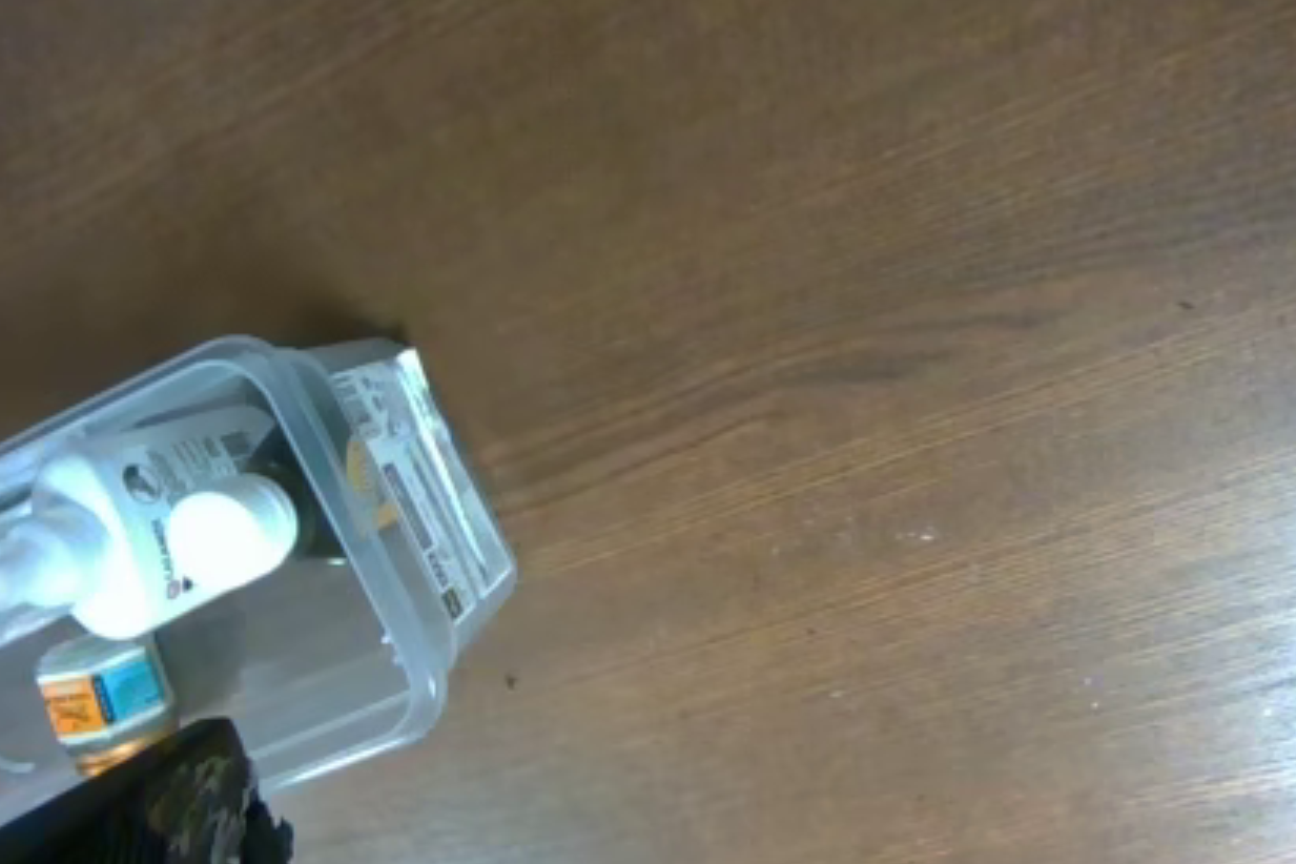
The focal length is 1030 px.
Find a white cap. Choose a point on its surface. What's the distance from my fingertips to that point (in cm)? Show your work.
Where the fingertips would meet: pixel (739, 775), depth ≈ 9.5 cm
White cap: pixel (234, 525), depth ≈ 28.6 cm
Ahead = object depth − fingertip depth = 28.6 − 9.5 = 19.1 cm
Right of the fingertips ≈ -14.2 cm
Down from the fingertips ≈ 0.0 cm
Straight-line distance = √(ahead² + right² + down²) = √(19.1² + (-14.2)² + 0.0²) = 23.8 cm
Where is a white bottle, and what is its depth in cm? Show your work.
Pixel: (89, 556)
Edge pixels: (69, 451), (122, 639)
Span in the image = √((122 − 69)² + (639 − 451)²) = 195 px
Real span ≈ 6.1 cm
Depth = focal length × real span ÷ span in the image = 1030 × 6.1 ÷ 195 = 32.2 cm
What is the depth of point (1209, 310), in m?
0.341
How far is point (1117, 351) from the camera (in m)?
0.349
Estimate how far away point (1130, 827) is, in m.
0.382
